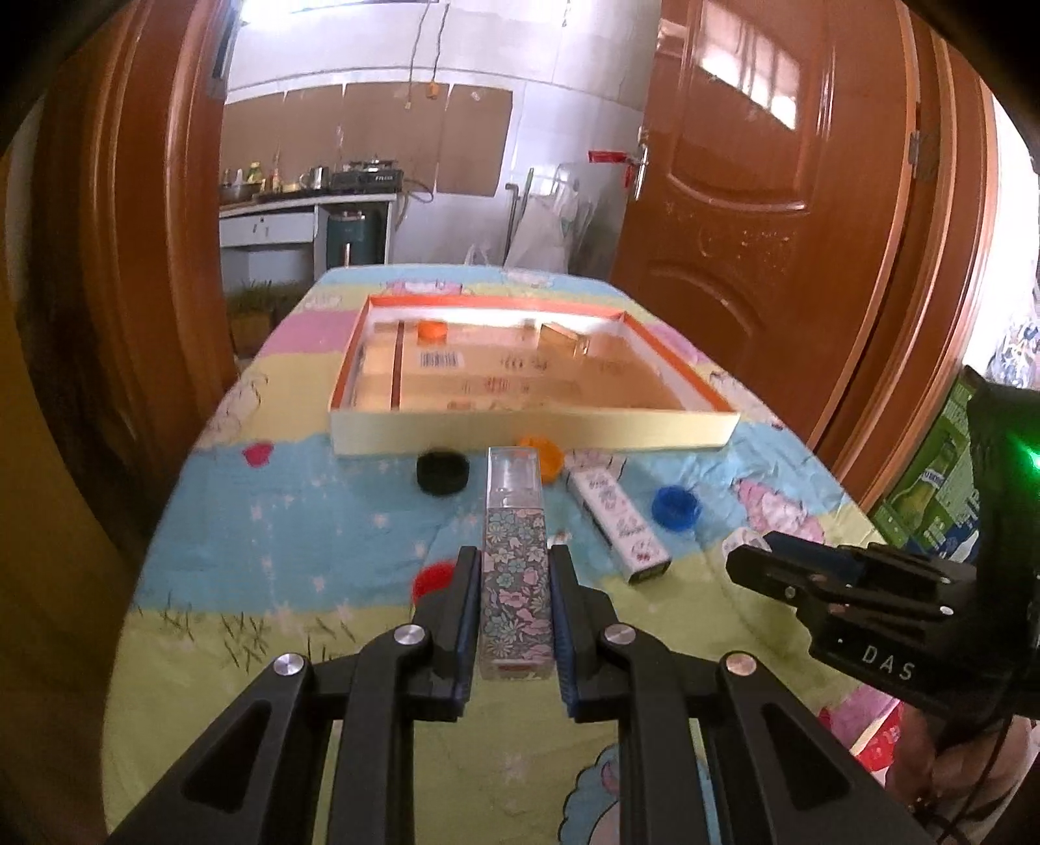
Query: How much jaw opening does the floral box require?
Result: Around 0.019 meters.
Query: Is the tray or the floral box the nearer one?
Result: The floral box.
Query: Straight-line distance, the tray at (x=574, y=431) to the floral box at (x=514, y=572)?
Result: Around 0.162 meters.
